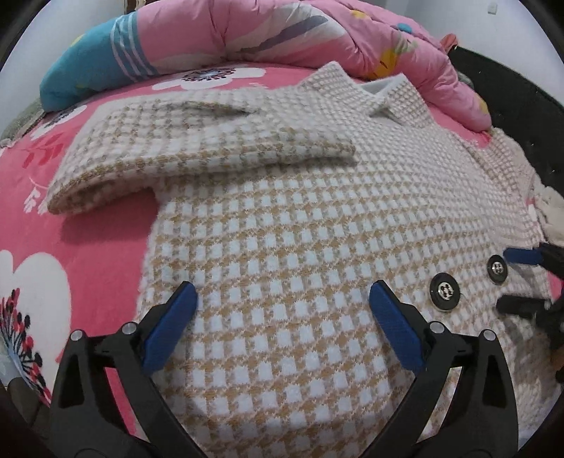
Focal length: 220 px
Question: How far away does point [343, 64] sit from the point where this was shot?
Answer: Approx. 45.0 centimeters.

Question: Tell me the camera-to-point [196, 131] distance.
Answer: Approx. 15.7 centimeters.

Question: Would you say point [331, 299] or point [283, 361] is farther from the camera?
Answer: Point [331, 299].

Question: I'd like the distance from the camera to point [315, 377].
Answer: Approx. 8.1 centimeters.

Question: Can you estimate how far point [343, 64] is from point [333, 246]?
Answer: Approx. 56.5 centimeters.

